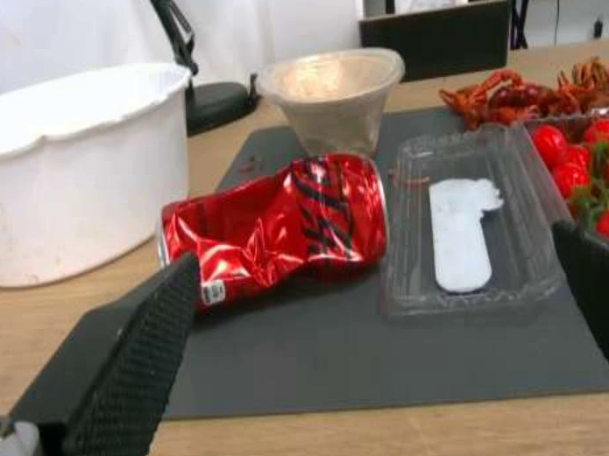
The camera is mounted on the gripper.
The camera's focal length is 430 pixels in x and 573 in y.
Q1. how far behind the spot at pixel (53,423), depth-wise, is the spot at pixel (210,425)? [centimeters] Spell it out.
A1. fourteen centimetres

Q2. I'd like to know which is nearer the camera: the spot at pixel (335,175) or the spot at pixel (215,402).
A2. the spot at pixel (215,402)

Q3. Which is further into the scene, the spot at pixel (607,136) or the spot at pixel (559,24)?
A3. the spot at pixel (559,24)

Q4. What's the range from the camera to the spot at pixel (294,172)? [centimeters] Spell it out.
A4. twenty-eight centimetres

